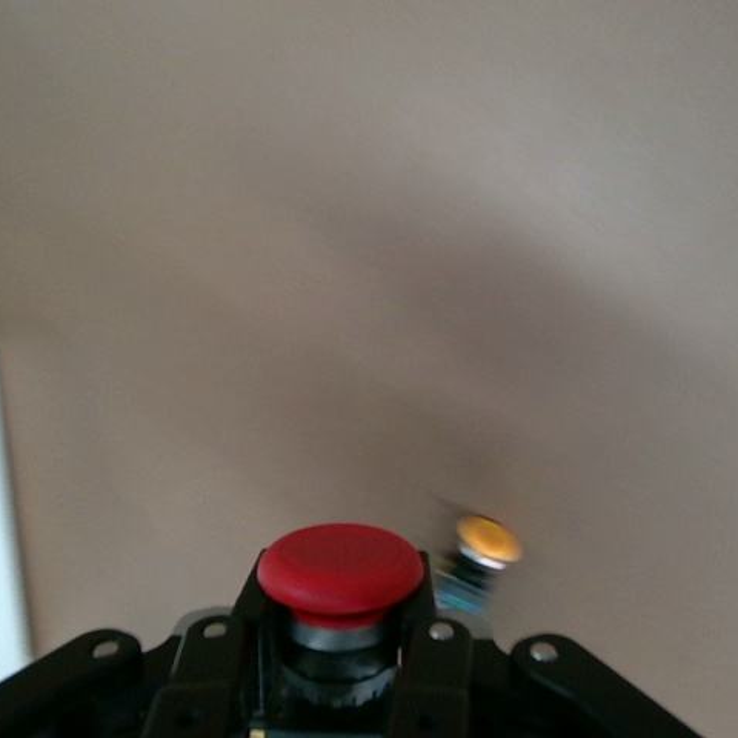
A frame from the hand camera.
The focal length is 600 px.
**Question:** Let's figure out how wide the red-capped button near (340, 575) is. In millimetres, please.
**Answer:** 38 millimetres.

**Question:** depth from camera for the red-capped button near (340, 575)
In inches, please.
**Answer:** 5.2 inches.

